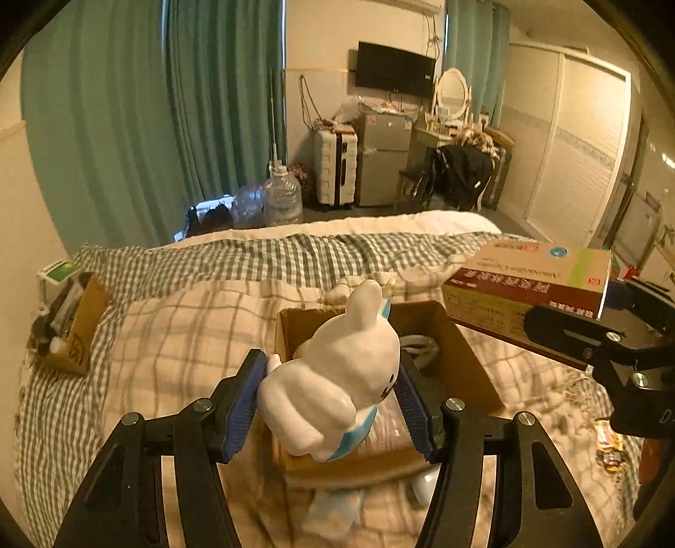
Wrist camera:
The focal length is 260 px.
Is the camera closer to the spot at pixel (125, 173) than to the spot at pixel (369, 470)? Return a boolean.
Answer:
false
Need the farther of the spot at pixel (457, 185) and the spot at pixel (124, 359) from the camera.
Answer:
spot at pixel (457, 185)
Can you tell how far the spot at pixel (417, 439) is from the camera? Give it in centimeters. A rough figure will do.
Answer:
7
What depth would a depth sensor at the camera report for the spot at pixel (189, 160)? Give it in centimeters. A rough figure will do.
Answer:
177
Report the depth value at the spot at pixel (287, 163). Give it in centimeters. A rough figure will do.
Answer:
208
How far do you reckon the spot at pixel (417, 439) is from the spot at pixel (369, 470)? Give it in centimeters. A rough figure will do.
Answer:
15
